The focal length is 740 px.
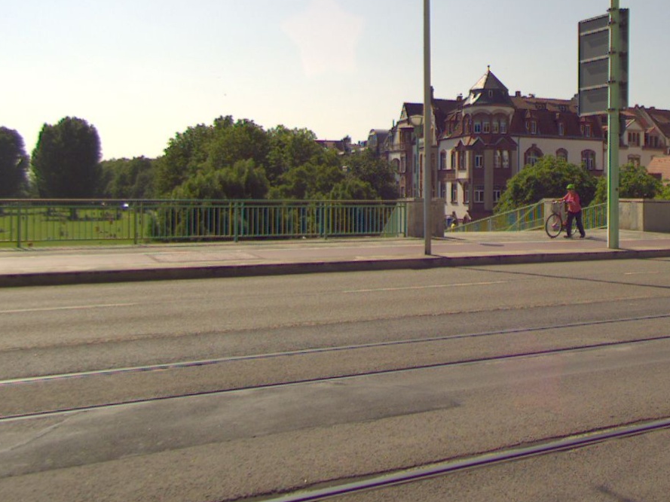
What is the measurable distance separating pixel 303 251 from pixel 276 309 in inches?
265

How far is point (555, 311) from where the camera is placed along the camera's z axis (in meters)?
8.29

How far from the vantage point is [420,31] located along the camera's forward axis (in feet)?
53.4

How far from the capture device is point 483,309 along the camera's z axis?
27.0 ft

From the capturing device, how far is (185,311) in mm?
9239

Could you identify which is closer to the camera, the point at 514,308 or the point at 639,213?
the point at 514,308

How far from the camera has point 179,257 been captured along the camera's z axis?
48.7 ft

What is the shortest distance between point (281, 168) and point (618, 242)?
2089 inches

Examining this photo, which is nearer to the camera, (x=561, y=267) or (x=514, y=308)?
(x=514, y=308)

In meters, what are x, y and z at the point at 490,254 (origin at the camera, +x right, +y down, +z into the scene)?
(3.56, 0.10, 16.72)

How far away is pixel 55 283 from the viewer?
12.5 m

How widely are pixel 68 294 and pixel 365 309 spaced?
4.57m

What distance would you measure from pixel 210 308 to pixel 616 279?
6530 millimetres

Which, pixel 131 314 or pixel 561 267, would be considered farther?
pixel 561 267

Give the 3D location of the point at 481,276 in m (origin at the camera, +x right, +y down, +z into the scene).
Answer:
(2.55, 0.43, 12.76)

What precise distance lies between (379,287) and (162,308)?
3.27 m

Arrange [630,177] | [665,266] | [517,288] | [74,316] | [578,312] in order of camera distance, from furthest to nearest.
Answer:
[630,177] → [665,266] → [517,288] → [74,316] → [578,312]

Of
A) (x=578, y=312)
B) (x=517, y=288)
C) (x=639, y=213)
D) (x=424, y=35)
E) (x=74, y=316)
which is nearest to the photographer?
(x=578, y=312)

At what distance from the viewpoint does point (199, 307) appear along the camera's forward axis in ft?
31.8

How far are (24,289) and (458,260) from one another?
8.38 m

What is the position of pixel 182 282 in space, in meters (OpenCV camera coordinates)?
(-2.34, 0.45, 12.34)

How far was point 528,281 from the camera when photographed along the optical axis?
11.6 m

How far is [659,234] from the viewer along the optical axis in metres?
20.8
